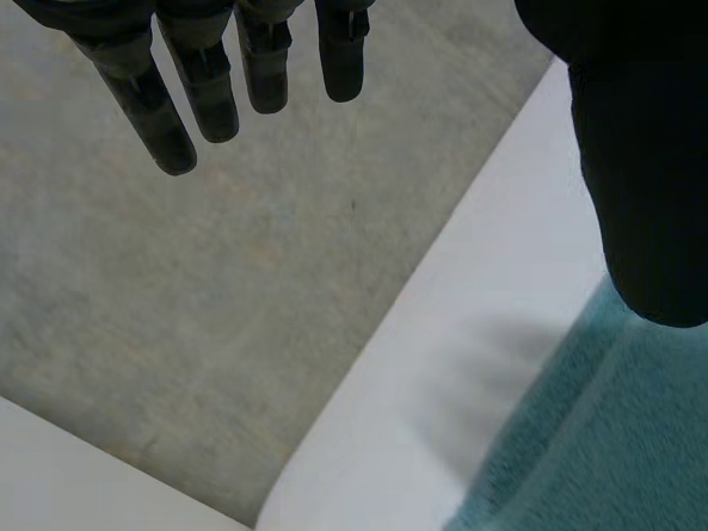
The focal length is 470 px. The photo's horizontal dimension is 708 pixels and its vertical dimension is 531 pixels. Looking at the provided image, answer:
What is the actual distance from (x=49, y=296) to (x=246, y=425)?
0.24 metres

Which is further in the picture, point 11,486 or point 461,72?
point 461,72

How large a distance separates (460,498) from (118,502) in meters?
0.33

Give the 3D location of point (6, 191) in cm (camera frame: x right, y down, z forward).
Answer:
(-33.8, -7.2, 45.6)

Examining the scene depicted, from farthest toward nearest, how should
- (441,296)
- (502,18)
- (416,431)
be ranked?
(502,18)
(441,296)
(416,431)

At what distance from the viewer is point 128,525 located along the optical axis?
0.40 metres

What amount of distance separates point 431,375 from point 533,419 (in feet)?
0.41

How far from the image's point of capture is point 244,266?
502 mm

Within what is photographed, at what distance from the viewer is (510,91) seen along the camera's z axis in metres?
0.55

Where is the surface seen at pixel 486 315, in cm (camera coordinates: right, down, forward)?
(9.7, 3.7, 34.1)

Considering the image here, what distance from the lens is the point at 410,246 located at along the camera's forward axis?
1.757 feet

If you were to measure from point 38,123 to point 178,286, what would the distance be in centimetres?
20.6

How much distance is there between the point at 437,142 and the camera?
21.16 inches

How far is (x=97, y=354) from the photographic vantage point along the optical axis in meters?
0.48

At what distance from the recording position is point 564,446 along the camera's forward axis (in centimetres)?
20.5

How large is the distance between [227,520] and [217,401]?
0.401 feet

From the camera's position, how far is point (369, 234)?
0.53 metres

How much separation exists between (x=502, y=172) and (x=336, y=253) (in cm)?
19.6

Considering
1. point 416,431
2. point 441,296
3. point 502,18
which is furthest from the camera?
point 502,18

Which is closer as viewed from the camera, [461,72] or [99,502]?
[99,502]

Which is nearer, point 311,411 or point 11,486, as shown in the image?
point 11,486

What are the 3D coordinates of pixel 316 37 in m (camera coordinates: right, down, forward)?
(-0.040, -0.244, 0.505)

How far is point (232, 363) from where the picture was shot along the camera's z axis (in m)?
0.50
